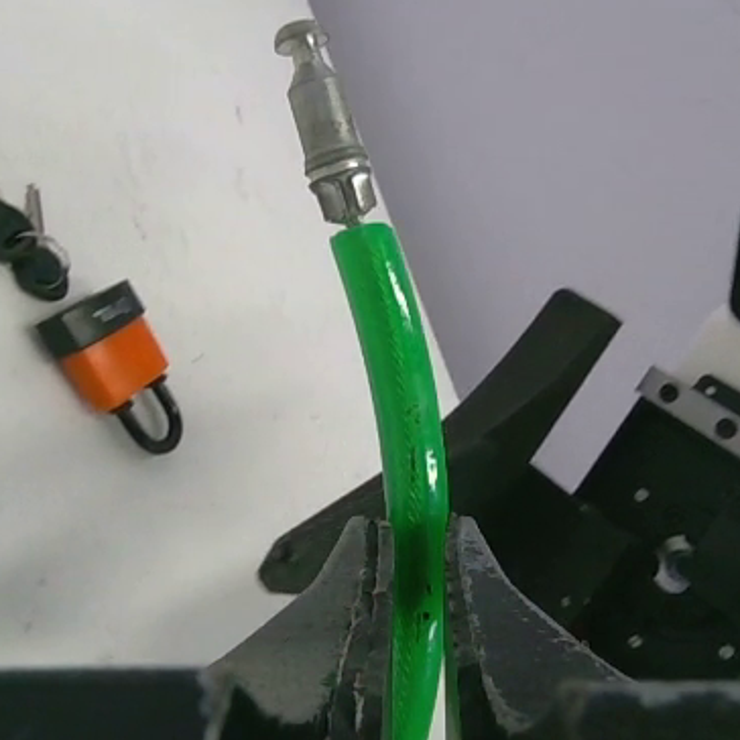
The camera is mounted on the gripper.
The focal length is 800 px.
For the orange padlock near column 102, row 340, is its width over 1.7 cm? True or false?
True.
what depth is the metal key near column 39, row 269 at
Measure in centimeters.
I'd estimate 31.4 cm.
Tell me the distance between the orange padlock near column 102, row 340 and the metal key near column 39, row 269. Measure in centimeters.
Best guess: 3.8 cm.
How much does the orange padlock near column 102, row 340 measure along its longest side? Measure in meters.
I'd put the orange padlock near column 102, row 340 at 0.068 m.
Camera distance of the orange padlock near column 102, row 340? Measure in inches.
Close to 12.4 in.
